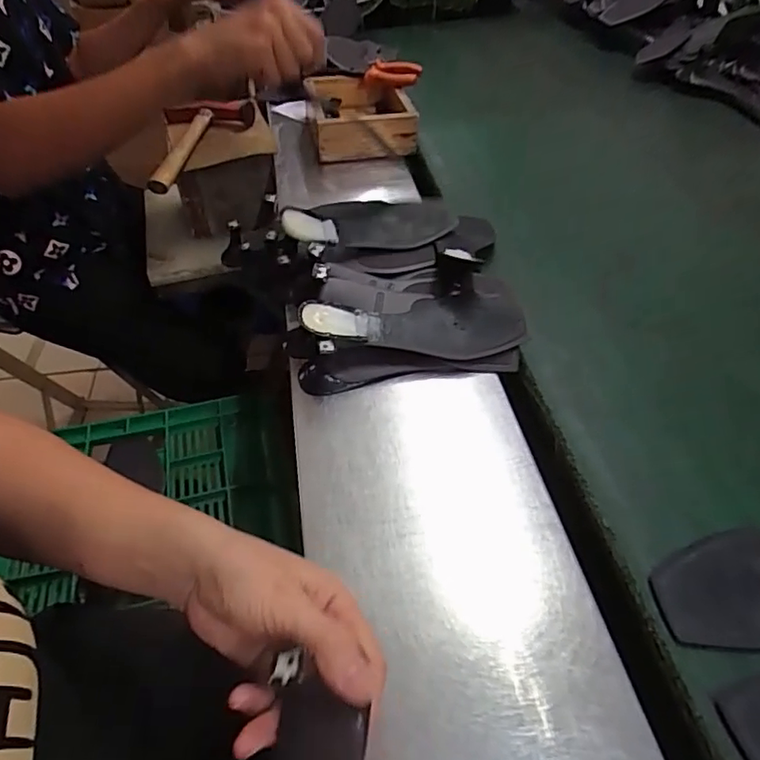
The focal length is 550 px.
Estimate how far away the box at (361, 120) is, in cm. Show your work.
Endpoints: (309, 119), (418, 119)
True size ≈ 17.3 cm
Size in the image = 418 − 309 = 109 px
Depth = focal length × true size ÷ size in the image = 550 × 17.3 ÷ 109 = 87.3 cm
